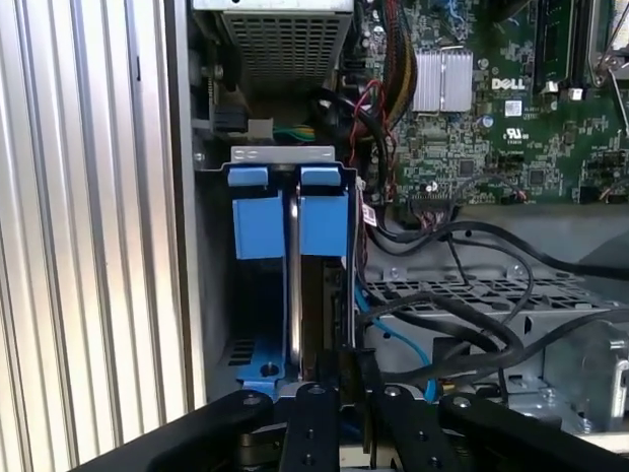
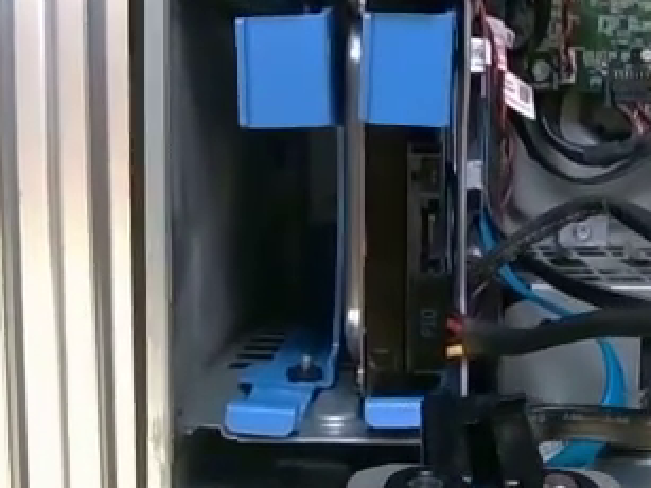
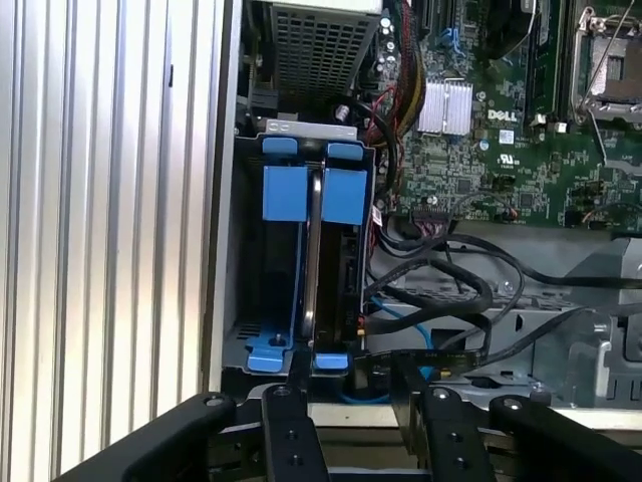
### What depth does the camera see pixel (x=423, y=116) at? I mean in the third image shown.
about 13 inches

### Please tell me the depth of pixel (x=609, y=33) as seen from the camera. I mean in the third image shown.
about 14 inches

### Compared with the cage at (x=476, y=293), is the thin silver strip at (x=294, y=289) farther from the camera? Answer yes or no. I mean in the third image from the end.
no

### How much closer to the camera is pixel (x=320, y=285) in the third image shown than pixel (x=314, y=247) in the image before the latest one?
5 inches

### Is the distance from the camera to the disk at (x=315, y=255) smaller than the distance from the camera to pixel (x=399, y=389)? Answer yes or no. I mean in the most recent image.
no

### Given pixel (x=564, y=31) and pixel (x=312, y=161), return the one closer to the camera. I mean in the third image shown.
pixel (x=312, y=161)

